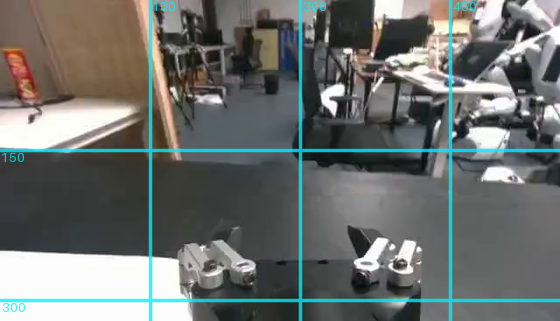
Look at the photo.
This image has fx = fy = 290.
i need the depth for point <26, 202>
483 mm
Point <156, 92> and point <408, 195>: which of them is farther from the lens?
point <156, 92>
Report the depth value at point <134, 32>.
1347 mm
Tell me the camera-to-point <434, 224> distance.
409 mm
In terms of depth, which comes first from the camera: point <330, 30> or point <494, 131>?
point <330, 30>
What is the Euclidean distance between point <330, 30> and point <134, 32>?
1404 mm
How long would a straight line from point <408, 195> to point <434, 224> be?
81 mm
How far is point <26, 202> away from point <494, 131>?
3197 mm
